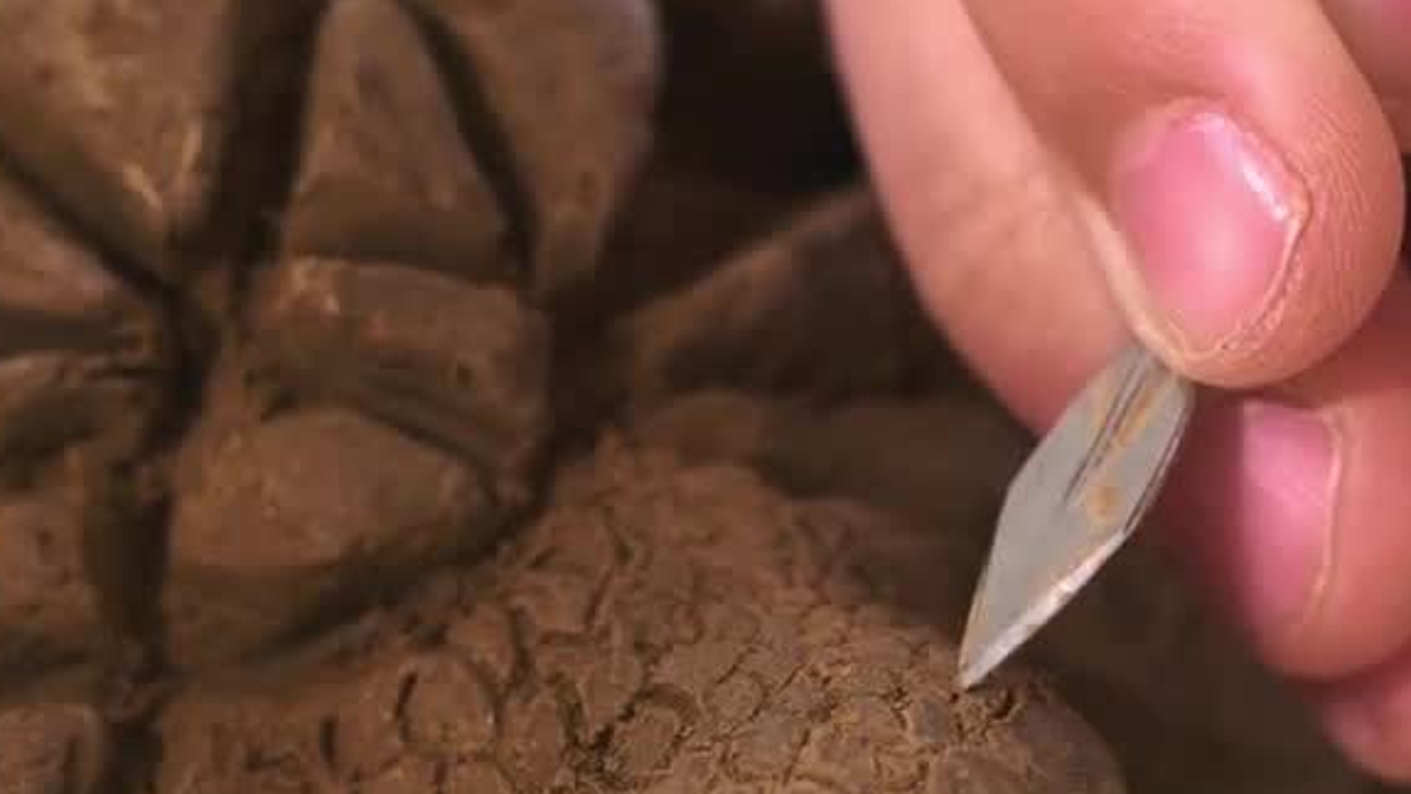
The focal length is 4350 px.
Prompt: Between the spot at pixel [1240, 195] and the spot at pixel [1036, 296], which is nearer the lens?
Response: The spot at pixel [1240, 195], it seems.

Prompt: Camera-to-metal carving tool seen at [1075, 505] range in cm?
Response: Maybe 19.5 centimetres.

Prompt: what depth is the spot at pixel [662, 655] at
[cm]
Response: Roughly 20.0 centimetres.

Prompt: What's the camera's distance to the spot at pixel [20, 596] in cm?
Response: It's 20.8 centimetres away.

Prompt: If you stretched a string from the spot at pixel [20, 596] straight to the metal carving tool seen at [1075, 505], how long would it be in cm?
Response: It's about 5.2 centimetres.

